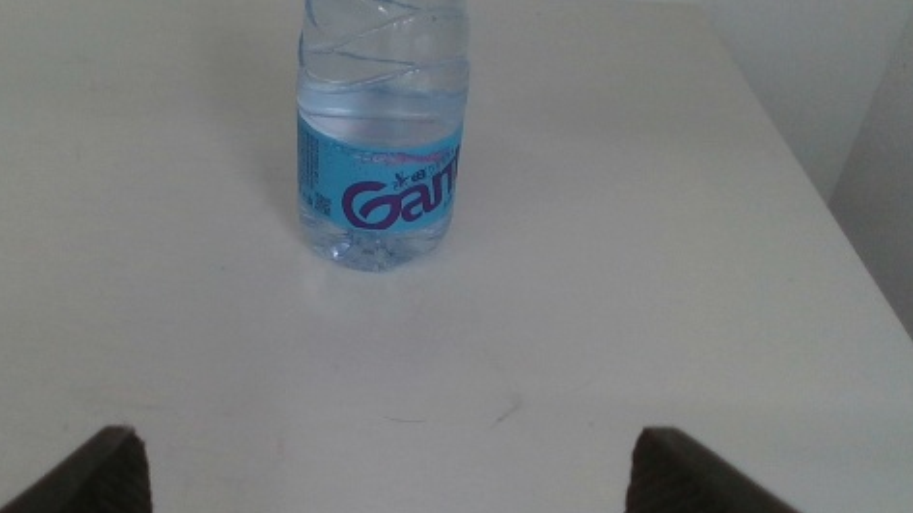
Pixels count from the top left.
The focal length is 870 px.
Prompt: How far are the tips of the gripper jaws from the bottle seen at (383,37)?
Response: 8.2 inches.

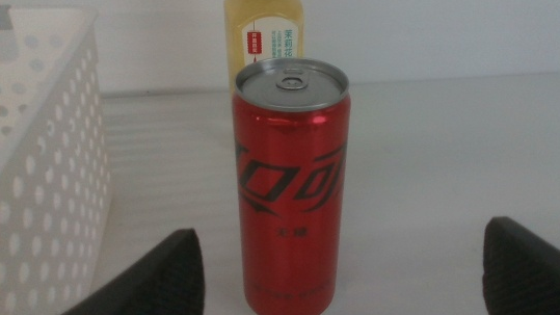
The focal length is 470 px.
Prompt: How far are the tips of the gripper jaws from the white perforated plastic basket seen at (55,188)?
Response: 7.2 inches.

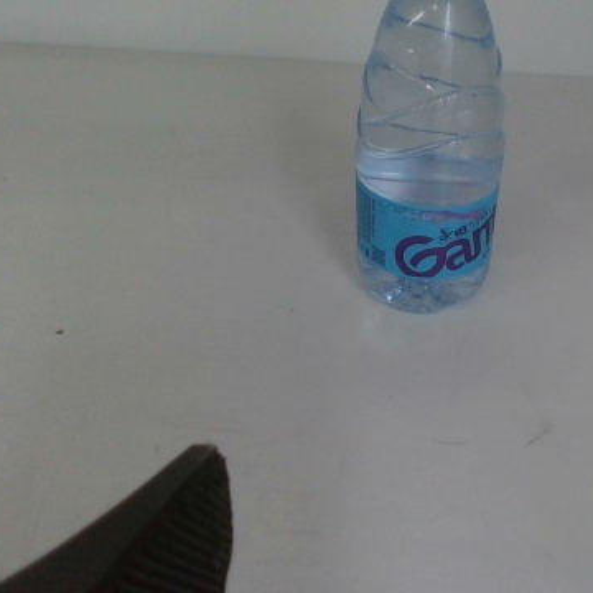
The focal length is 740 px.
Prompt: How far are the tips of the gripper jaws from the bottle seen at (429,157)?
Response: 8.1 inches.

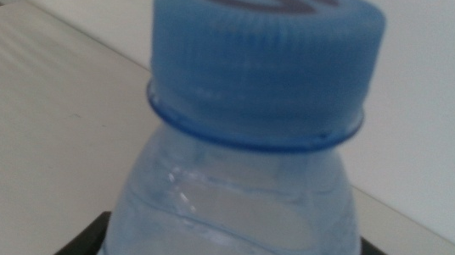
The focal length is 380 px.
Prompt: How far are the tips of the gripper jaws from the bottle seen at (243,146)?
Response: 13.9 inches.

